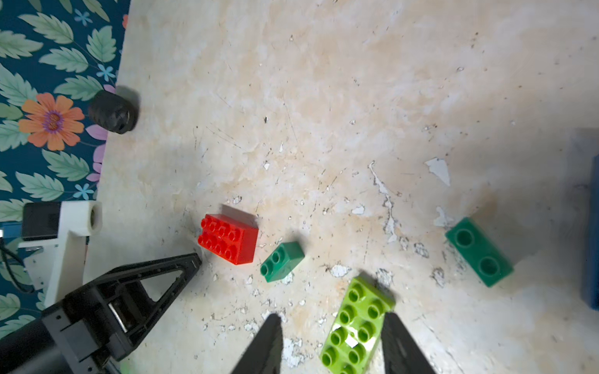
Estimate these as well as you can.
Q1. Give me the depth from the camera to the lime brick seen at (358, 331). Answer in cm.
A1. ~17.1 cm

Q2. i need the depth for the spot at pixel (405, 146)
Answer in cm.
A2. ~17.4 cm

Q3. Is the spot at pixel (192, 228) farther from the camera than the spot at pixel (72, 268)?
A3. yes

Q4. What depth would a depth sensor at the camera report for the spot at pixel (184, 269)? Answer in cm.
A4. ~27.6 cm

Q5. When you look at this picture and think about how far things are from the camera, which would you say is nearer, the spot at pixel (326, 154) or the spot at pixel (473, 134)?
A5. the spot at pixel (473, 134)

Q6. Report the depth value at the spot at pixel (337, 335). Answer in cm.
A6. ~18.0 cm

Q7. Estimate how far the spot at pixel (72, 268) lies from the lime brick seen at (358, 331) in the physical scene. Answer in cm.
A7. ~25.8 cm

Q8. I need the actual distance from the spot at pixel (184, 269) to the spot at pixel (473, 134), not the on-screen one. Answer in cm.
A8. ~27.6 cm

